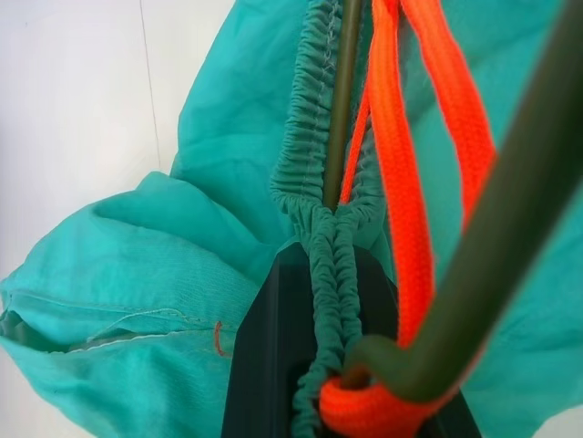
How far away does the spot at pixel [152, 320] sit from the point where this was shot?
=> Its depth is about 0.105 m.
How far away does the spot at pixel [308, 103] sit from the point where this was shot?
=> Its depth is about 0.095 m.
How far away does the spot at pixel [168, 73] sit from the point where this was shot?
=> Its depth is about 0.229 m.
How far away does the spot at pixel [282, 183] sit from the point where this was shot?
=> Its depth is about 0.093 m.
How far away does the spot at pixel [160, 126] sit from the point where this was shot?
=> Its depth is about 0.227 m.
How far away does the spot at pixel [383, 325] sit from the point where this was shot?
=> Its depth is about 0.061 m.
